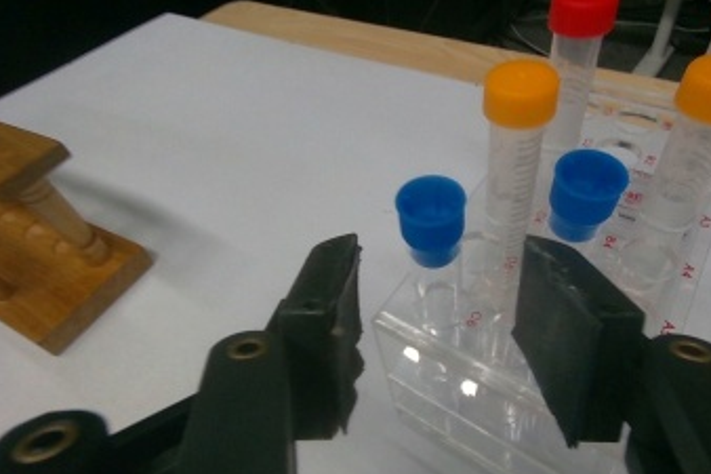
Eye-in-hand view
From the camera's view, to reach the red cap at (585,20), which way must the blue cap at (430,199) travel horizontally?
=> right
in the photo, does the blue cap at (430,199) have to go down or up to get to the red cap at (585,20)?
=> up
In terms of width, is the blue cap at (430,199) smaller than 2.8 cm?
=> yes
